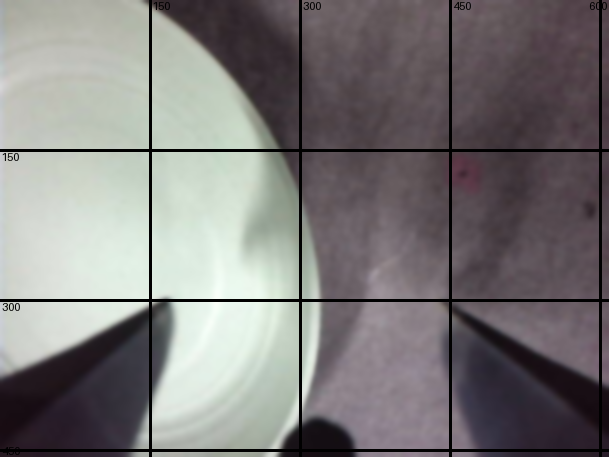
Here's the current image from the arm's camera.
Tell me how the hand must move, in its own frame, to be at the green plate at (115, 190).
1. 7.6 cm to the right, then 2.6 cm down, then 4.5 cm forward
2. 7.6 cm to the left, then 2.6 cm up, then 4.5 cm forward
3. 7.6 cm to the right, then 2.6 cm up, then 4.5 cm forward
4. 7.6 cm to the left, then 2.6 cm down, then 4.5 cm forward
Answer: 2
